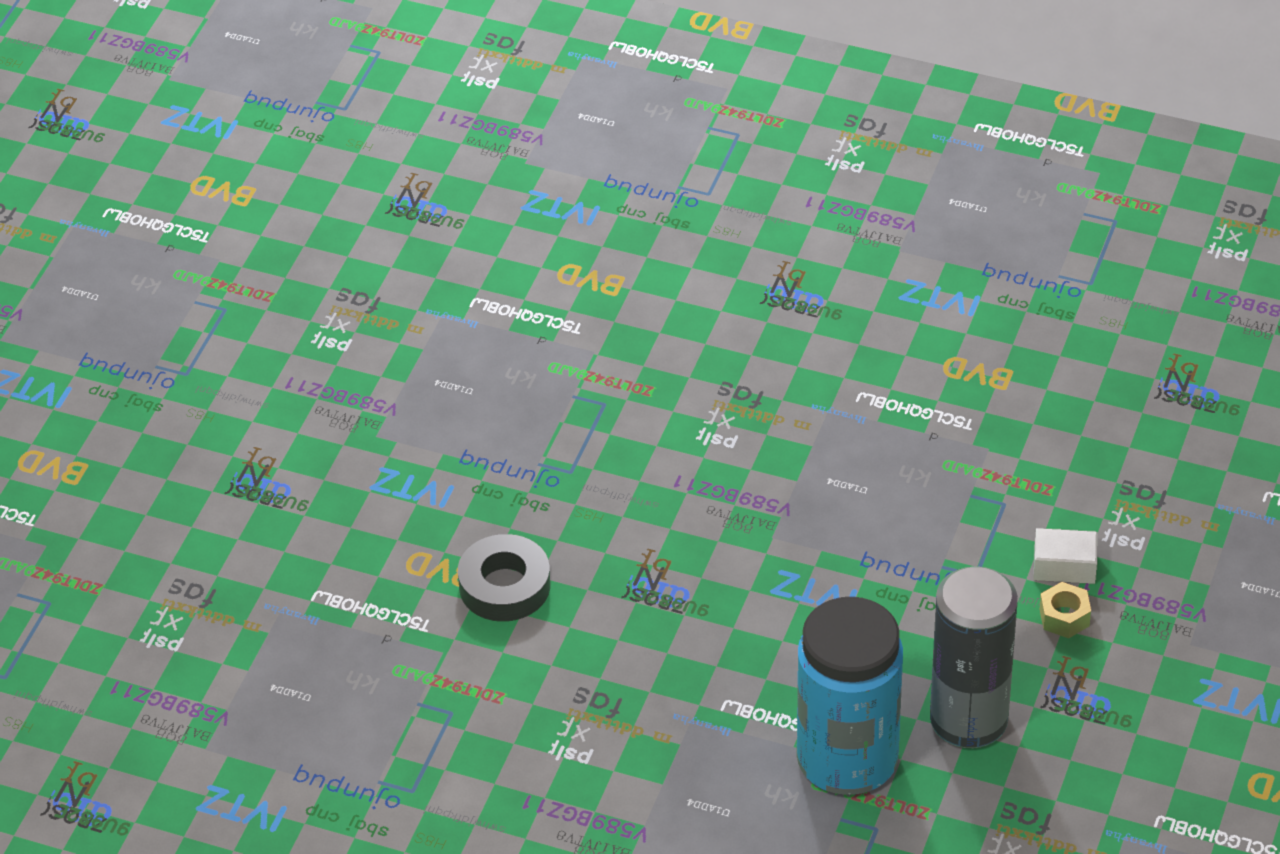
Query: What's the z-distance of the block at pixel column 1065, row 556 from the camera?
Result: 2.69m.
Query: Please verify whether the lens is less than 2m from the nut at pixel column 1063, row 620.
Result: No.
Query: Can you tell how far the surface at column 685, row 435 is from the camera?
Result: 2.81m.
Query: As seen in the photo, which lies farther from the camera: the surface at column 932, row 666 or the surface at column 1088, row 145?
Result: The surface at column 1088, row 145.
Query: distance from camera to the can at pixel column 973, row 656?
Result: 2.54m.
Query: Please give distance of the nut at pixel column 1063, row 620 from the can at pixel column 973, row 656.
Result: 0.15m.
